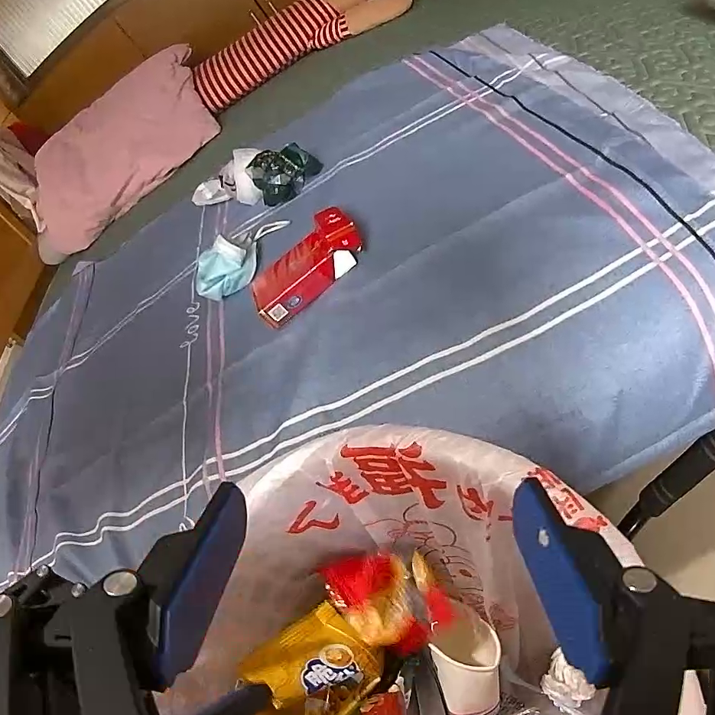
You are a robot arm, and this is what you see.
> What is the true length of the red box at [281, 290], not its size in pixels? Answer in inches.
Looks like 4.0 in.
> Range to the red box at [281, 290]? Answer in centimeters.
The red box at [281, 290] sits about 36.0 cm away.
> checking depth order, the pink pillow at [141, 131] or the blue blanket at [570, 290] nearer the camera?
The blue blanket sits closer.
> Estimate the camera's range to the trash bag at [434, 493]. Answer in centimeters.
It's about 19.9 cm away.
